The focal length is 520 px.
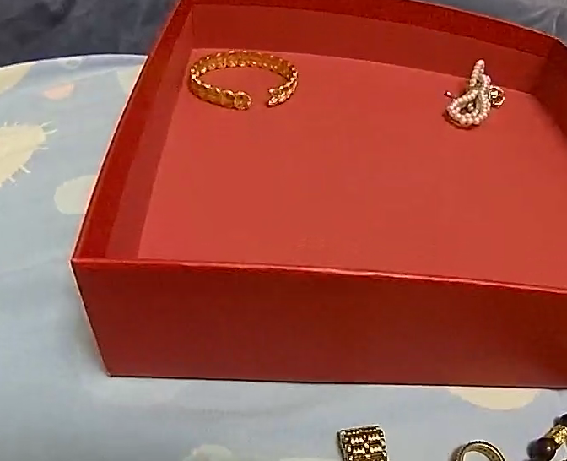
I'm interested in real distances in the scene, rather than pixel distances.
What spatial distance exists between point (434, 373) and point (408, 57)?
0.774ft

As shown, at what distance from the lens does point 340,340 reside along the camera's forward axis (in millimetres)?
138

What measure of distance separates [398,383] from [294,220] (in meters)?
0.079

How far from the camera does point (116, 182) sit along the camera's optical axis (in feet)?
0.495

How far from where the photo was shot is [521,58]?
318mm

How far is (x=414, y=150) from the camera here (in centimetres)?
25.5

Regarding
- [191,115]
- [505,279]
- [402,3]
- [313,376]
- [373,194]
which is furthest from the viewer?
[402,3]

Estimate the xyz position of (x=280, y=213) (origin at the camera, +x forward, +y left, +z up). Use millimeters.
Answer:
(207, 1, 7)

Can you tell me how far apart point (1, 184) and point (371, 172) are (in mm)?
164

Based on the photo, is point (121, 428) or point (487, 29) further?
point (487, 29)

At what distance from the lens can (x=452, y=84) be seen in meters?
0.321

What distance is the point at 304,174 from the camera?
22.8cm

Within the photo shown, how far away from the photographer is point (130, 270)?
0.381 ft

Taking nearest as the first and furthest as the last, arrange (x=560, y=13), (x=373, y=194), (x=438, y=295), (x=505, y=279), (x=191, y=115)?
(x=438, y=295)
(x=505, y=279)
(x=373, y=194)
(x=191, y=115)
(x=560, y=13)

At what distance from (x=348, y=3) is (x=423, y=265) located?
18.7cm

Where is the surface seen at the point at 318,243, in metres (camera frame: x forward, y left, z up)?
(0.197, -0.013, -0.005)

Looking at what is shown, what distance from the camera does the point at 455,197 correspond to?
0.231 meters

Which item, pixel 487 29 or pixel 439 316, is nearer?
pixel 439 316

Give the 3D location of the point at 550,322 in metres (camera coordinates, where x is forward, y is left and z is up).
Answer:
(0.134, -0.076, -0.022)

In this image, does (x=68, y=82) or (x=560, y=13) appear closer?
(x=68, y=82)

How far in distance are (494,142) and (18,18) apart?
2.140ft

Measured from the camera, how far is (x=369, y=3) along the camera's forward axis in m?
0.301

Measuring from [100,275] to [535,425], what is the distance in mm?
140
